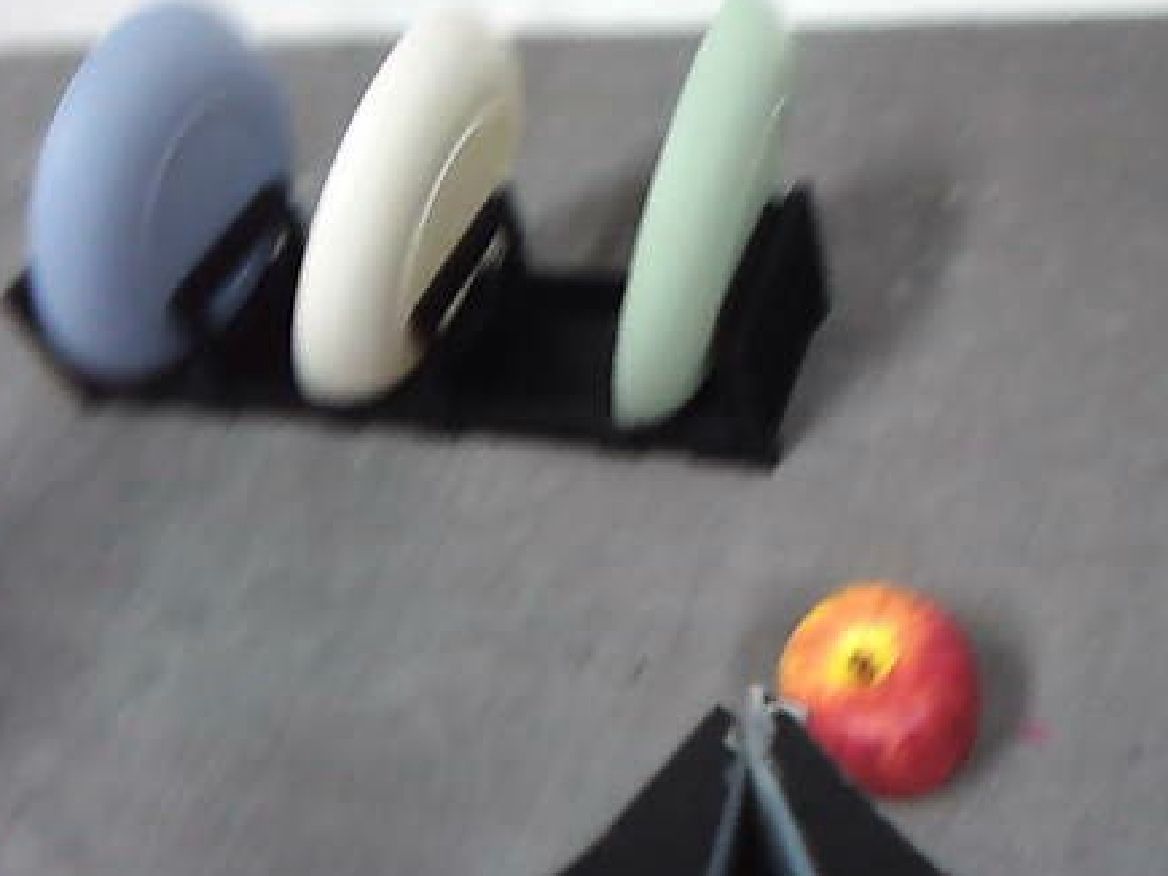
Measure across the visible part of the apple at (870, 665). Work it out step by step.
Actual size ≈ 7.4 cm
Edges: (812, 607), (966, 761)
Apparent size = √((966 - 812)² + (761 - 607)²) = 218 px
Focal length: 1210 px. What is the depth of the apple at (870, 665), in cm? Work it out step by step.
Distance from the camera = focal length · actual size / apparent size = 1210 · 7.4 / 218 = 41.1 cm
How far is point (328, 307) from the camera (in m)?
0.507
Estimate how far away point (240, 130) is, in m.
0.611
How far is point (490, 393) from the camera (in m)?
0.610
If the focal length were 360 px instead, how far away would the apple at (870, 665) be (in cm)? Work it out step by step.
Distance from the camera = focal length · actual size / apparent size = 360 · 7.4 / 218 = 12.2 cm
